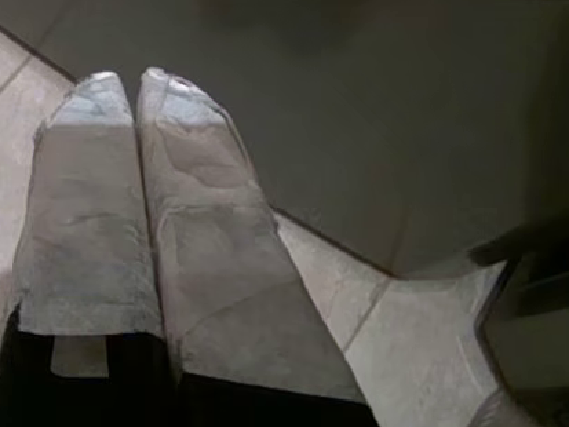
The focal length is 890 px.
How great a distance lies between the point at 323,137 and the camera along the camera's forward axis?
0.577 metres

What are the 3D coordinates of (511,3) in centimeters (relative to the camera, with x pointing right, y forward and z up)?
(9.4, 41.1, 9.1)

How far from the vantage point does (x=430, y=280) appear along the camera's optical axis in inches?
29.10

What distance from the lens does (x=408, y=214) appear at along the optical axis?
61.4 cm

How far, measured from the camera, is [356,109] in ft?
1.752

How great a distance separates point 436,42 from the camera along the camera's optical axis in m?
0.453

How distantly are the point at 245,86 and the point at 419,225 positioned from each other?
14.8cm

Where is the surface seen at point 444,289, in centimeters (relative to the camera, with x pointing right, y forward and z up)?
(11.6, 74.8, -5.7)

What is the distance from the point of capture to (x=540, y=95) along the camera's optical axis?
45.9cm

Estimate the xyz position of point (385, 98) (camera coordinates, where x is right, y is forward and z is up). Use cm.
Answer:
(5.2, 51.4, 6.4)

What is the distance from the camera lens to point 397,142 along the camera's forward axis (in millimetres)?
545

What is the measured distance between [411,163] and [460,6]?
149 millimetres

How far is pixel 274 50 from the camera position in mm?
517

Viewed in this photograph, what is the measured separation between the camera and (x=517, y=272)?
2.395ft
